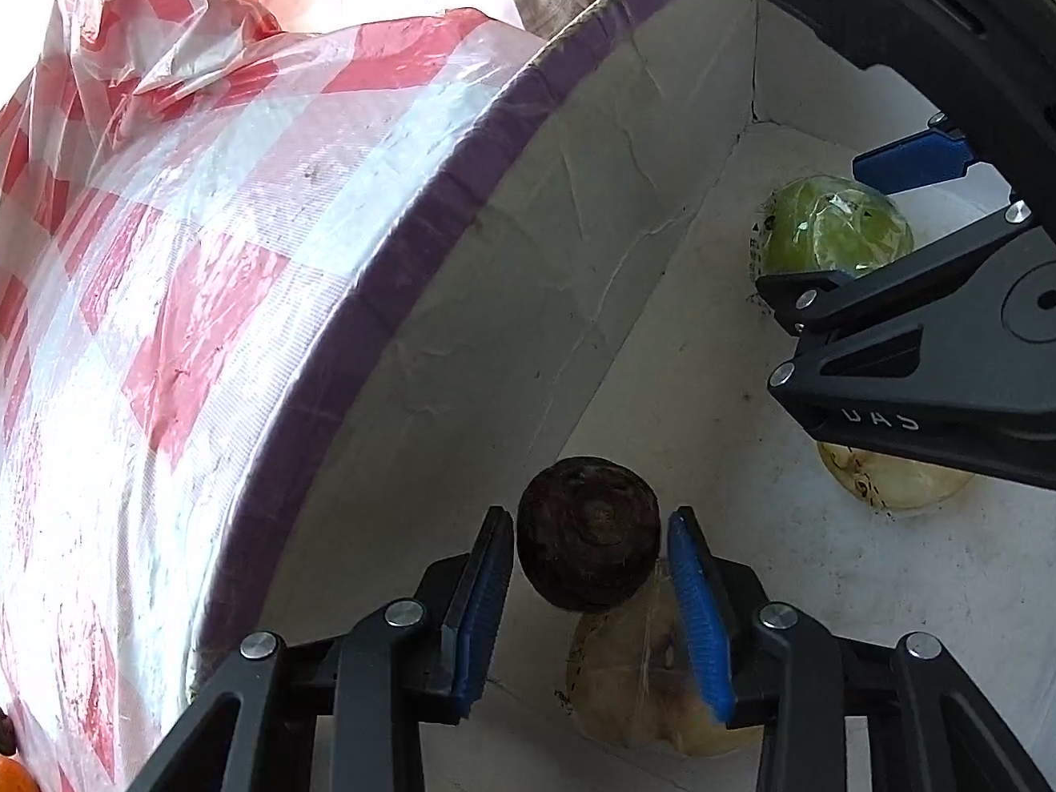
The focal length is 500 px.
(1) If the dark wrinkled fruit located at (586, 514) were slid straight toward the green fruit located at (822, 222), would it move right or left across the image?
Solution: right
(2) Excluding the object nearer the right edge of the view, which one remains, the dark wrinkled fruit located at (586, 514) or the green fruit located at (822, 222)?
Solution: the dark wrinkled fruit
